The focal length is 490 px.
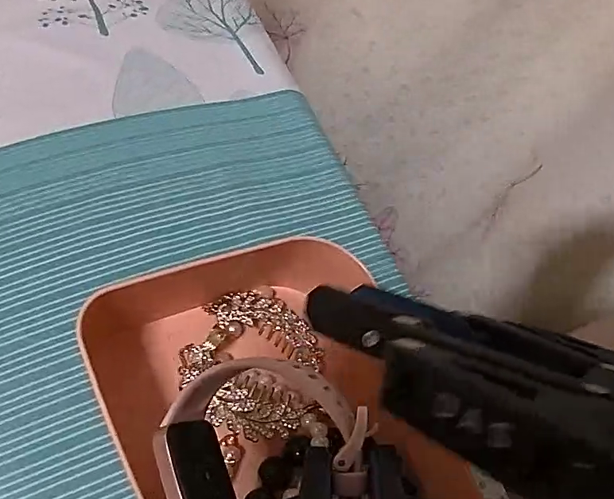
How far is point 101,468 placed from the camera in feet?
0.58

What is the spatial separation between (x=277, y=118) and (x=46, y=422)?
22.6cm

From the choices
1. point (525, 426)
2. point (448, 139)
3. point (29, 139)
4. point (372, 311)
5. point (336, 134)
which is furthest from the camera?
point (336, 134)

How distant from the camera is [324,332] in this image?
0.589 ft

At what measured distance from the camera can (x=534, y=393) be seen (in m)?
0.10

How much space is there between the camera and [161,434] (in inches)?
4.84

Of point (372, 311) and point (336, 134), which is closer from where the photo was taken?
point (372, 311)

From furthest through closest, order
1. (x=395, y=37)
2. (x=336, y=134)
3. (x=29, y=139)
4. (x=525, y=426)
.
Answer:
(x=336, y=134) → (x=395, y=37) → (x=29, y=139) → (x=525, y=426)

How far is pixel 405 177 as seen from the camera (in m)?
0.43

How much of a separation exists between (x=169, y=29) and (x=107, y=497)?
0.31 m

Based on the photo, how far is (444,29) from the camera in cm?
31.8

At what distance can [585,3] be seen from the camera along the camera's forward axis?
23.5cm

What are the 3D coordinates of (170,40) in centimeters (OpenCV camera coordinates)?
(-9.8, -15.3, 32.3)

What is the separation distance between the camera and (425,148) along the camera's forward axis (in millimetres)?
394

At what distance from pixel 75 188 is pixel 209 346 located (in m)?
0.11

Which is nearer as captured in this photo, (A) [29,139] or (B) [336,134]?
(A) [29,139]

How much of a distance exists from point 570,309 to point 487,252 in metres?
0.07

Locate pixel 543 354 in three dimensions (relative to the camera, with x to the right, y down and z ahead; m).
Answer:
(0.082, 0.034, 0.152)

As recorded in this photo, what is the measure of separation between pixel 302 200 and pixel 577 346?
17.8cm

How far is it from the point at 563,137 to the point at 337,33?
20.3 cm

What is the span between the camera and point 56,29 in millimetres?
295

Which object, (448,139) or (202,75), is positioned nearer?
(202,75)

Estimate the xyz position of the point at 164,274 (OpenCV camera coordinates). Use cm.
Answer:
(-5.5, 0.8, 18.3)
